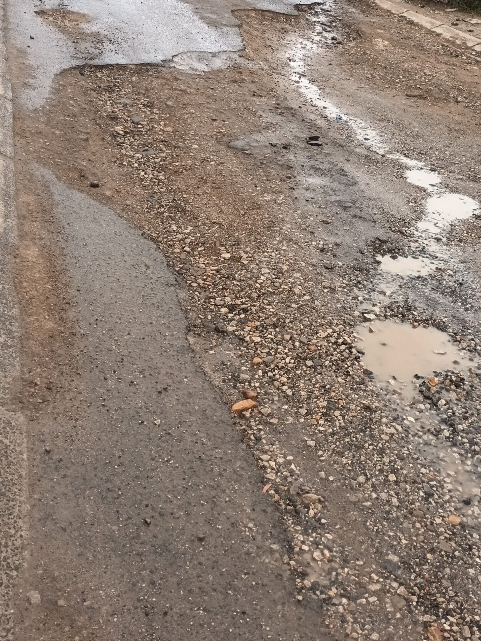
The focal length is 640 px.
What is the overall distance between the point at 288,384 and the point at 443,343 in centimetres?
108

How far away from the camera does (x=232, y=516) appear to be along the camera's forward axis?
2.69 m

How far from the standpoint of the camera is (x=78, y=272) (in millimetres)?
4096

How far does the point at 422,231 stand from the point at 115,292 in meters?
2.46

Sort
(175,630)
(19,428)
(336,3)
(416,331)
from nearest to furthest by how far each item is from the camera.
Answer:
(175,630)
(19,428)
(416,331)
(336,3)

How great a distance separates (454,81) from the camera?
28.3 feet

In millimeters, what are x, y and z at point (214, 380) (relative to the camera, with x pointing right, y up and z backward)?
(-137, -317, -3384)

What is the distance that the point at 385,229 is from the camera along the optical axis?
16.1ft

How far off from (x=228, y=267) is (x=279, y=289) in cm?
42

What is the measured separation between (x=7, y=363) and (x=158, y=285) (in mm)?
1123

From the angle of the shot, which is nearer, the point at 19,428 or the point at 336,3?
the point at 19,428

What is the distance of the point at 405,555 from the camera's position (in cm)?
259

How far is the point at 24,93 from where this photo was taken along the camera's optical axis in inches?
248

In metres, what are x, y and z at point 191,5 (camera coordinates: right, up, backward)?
(-0.77, 5.08, -10.37)

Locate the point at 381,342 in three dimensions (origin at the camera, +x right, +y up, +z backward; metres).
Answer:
(0.84, -0.13, -3.76)

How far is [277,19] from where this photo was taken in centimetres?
1059

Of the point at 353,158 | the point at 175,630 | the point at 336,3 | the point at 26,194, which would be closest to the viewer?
the point at 175,630

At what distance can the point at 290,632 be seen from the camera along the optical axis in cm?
229

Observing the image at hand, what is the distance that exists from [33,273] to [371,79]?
6071mm

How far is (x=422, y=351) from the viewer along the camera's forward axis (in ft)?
12.2

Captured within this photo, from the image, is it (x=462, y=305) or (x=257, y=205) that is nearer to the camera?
(x=462, y=305)

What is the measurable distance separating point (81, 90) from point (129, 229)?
2812 mm

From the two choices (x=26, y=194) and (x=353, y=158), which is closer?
(x=26, y=194)
